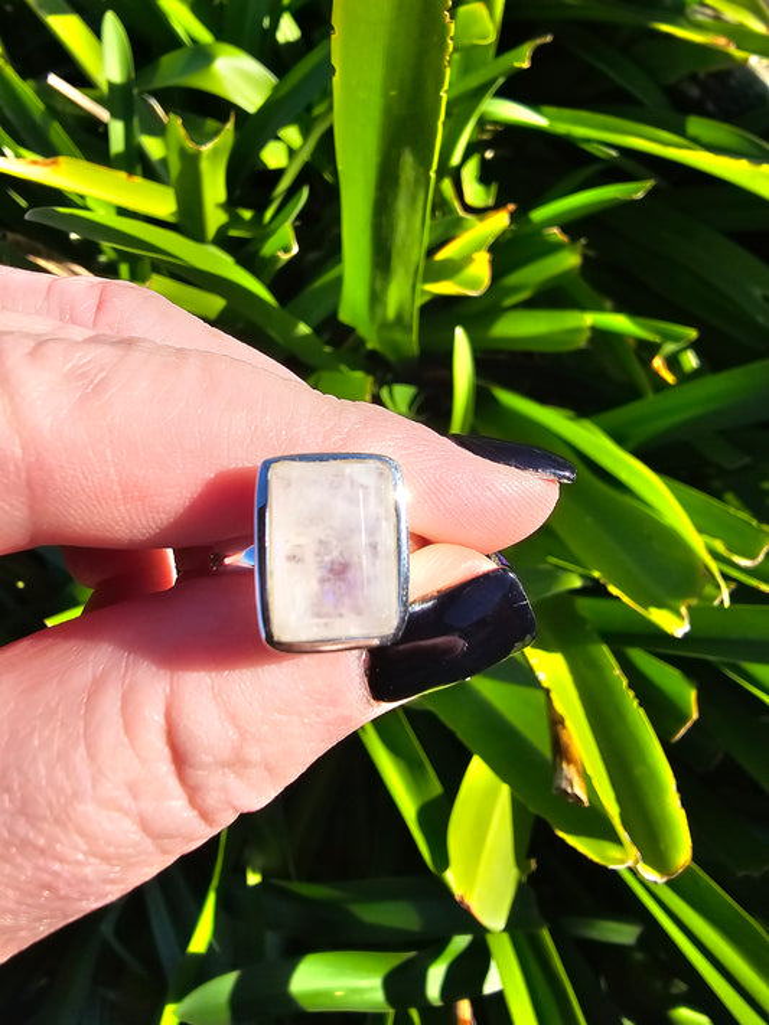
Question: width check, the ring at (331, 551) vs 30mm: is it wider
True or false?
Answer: False

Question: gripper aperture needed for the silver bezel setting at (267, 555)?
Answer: The silver bezel setting at (267, 555) has a width of 13mm.

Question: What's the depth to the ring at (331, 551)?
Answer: The distance between the lens and the ring at (331, 551) is 118mm.

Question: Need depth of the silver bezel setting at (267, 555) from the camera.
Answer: The silver bezel setting at (267, 555) sits 116mm from the camera.

